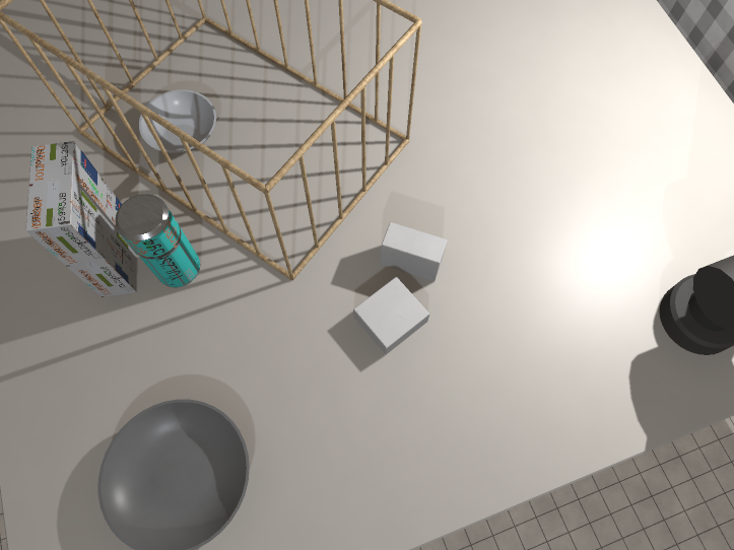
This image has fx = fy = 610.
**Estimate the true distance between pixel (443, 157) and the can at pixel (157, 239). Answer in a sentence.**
As the crow flies, pixel (443, 157) to the can at pixel (157, 239) is 37.8 centimeters.

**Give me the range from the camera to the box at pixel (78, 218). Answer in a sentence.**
In this image, the depth of the box at pixel (78, 218) is roughly 58.0 centimeters.

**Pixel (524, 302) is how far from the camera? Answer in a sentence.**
Pixel (524, 302) is at a depth of 71.4 centimeters.

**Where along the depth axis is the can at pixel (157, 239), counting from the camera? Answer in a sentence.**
The can at pixel (157, 239) has a depth from the camera of 61.2 centimeters.

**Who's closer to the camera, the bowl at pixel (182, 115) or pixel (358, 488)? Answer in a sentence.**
The nearer to the camera, of the bowl at pixel (182, 115) and pixel (358, 488), is pixel (358, 488).

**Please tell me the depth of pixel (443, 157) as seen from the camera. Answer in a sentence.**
The estimated depth of pixel (443, 157) from the camera is 79.3 centimeters.

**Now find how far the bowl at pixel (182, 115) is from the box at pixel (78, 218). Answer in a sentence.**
The 3D distance between the box at pixel (78, 218) and the bowl at pixel (182, 115) comes to 28.5 centimeters.

